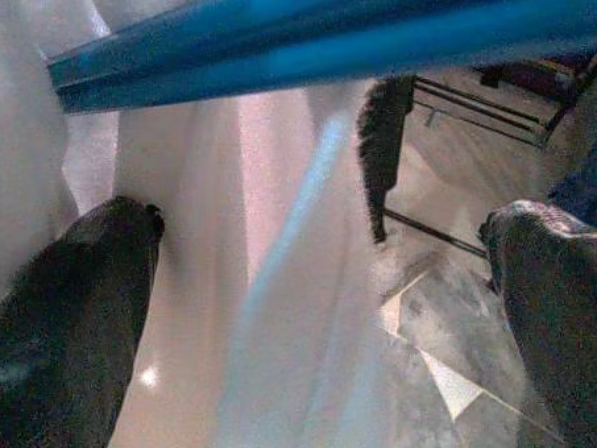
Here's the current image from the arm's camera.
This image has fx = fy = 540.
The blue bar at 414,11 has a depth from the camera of 5.5 cm.
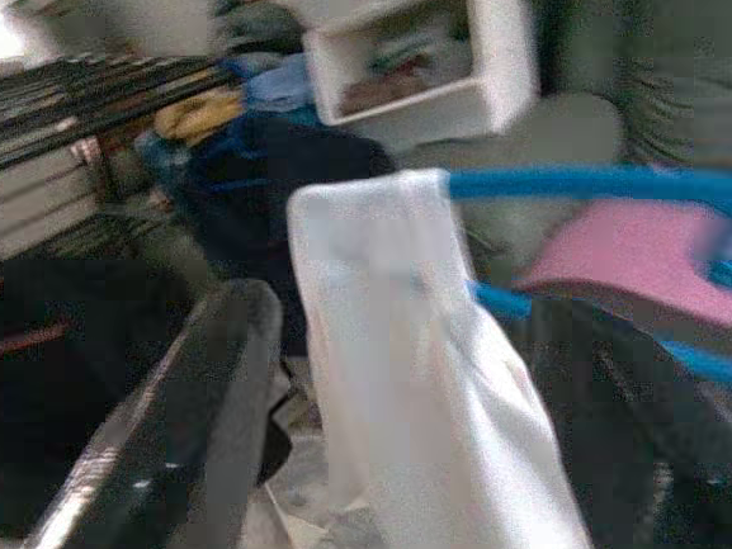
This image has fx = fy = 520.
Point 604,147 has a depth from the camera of 97.6 cm.
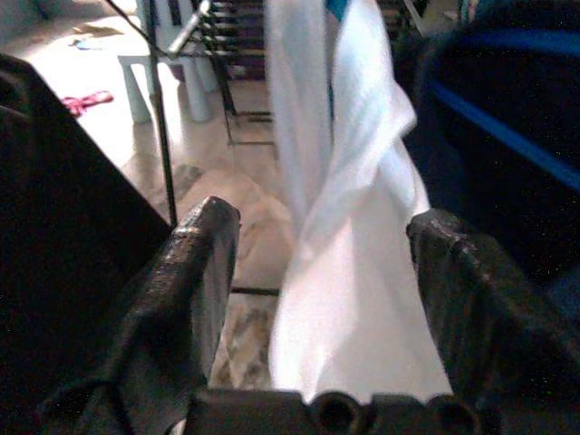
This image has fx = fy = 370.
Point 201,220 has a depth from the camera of 8.1 cm.
